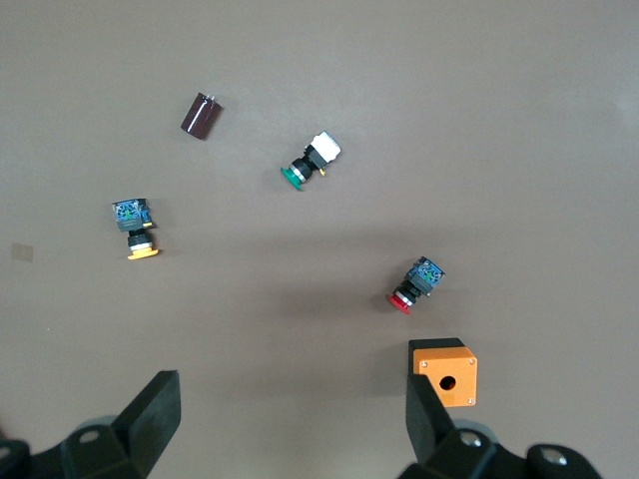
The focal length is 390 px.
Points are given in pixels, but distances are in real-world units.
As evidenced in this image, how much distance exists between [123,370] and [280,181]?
0.37 m

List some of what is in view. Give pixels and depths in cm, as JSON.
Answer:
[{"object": "button", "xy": [135, 230], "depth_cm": 51.0}]

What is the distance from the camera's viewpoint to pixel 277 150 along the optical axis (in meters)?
0.52

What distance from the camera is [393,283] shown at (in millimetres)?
551

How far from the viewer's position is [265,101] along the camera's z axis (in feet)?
1.65

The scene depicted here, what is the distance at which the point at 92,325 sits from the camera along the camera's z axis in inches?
21.97

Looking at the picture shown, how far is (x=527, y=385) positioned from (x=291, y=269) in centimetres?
40.1

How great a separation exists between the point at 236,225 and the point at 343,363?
0.26 metres

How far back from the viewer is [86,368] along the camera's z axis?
570mm

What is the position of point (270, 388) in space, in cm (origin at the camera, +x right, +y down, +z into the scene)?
(-7.8, 22.2, 58.0)

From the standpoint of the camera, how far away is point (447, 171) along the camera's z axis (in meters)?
0.52

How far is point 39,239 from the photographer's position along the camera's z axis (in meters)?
0.53

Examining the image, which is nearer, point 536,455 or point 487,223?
point 536,455

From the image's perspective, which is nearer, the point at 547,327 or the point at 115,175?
the point at 115,175

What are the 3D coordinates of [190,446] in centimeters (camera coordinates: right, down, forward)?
(-20.5, 32.0, 59.7)

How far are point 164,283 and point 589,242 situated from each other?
608 millimetres

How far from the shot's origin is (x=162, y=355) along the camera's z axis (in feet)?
1.86
